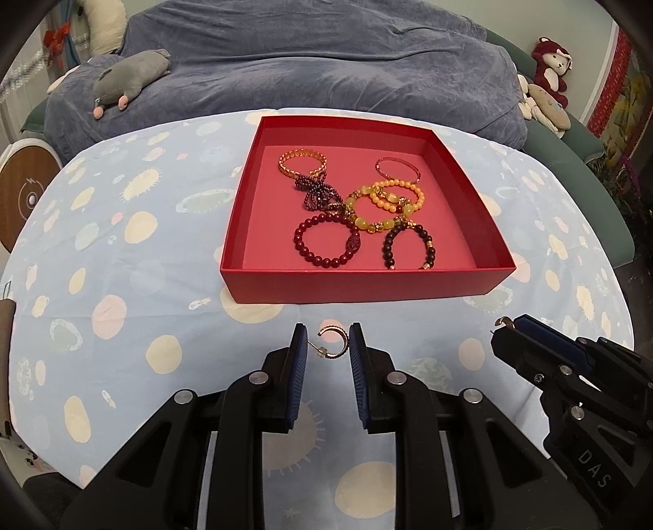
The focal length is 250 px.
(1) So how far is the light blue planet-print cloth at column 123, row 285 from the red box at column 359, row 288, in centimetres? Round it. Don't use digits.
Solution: Twenty-two centimetres.
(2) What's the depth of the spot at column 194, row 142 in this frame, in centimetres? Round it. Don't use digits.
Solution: Thirty-two centimetres.
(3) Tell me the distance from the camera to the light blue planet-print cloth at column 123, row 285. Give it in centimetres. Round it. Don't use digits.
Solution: Eighteen centimetres.
